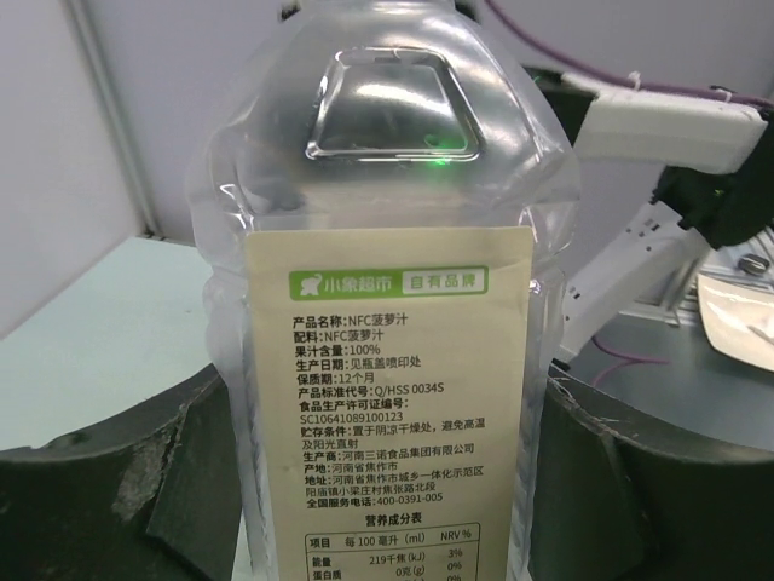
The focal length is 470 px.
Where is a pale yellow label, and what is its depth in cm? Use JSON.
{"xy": [391, 332], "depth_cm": 9.0}
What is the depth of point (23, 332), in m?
0.733
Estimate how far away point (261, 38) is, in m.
0.726
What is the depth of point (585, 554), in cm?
8.6
